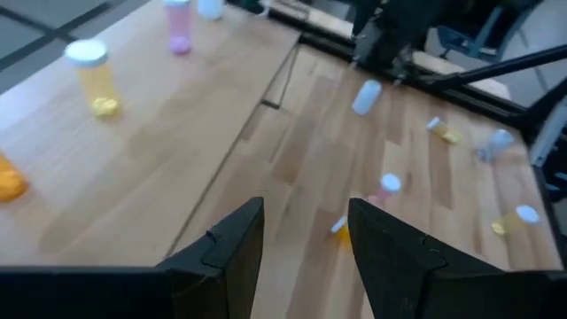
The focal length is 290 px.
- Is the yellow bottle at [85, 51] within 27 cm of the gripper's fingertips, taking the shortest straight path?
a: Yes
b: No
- a: Yes
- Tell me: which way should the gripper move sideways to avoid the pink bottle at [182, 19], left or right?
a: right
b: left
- a: right
